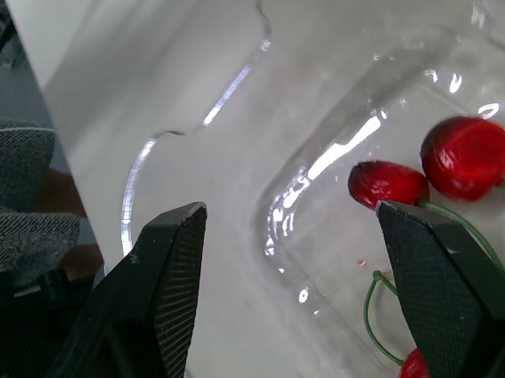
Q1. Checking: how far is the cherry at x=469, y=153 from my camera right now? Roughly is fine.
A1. Estimated at 5in.

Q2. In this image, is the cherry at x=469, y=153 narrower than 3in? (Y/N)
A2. Y

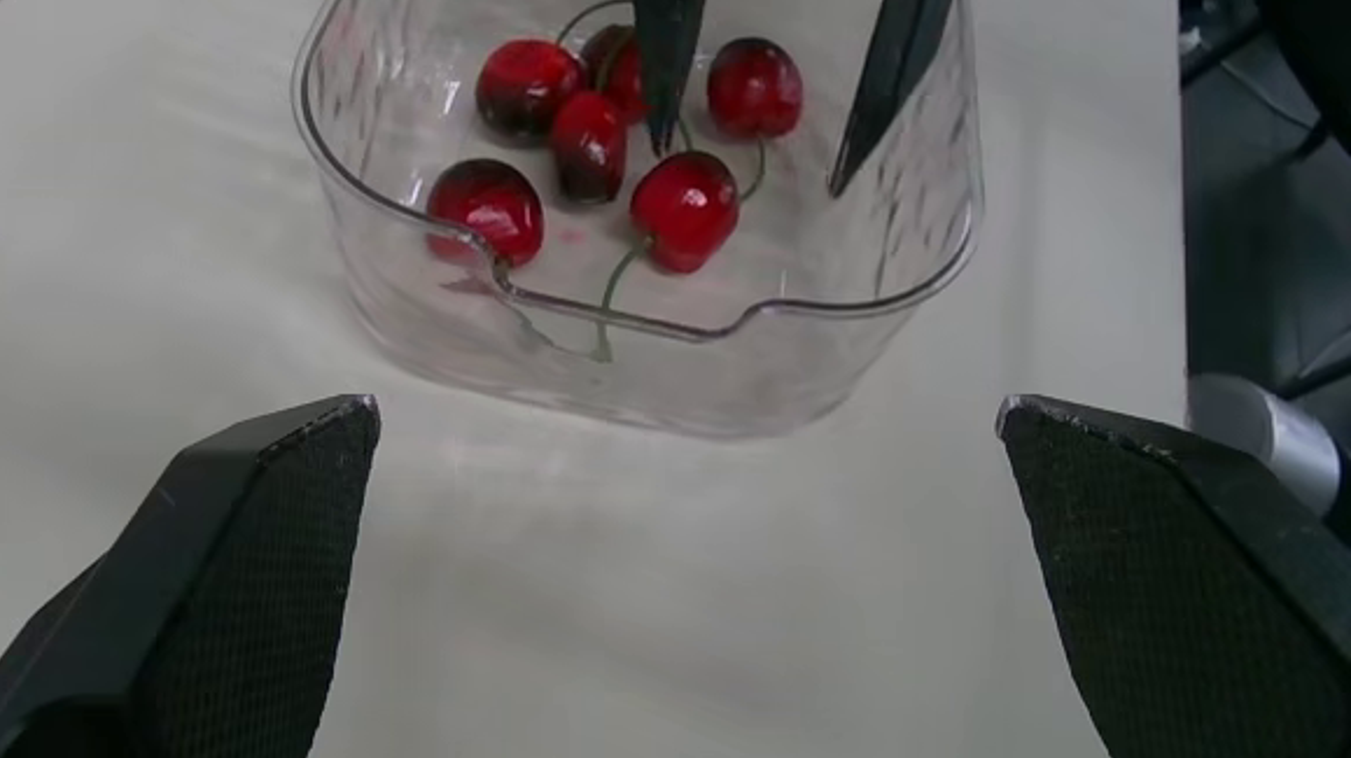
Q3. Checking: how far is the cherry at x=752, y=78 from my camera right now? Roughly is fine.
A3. Estimated at 11in.

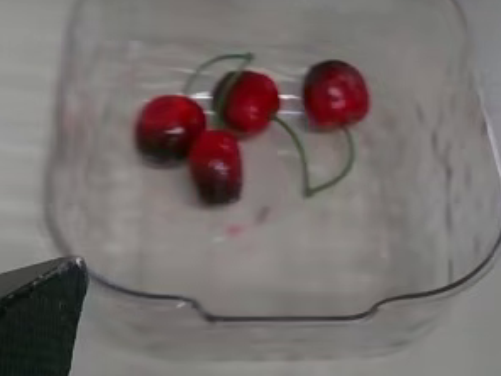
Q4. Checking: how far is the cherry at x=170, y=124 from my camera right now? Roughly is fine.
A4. Estimated at 11in.

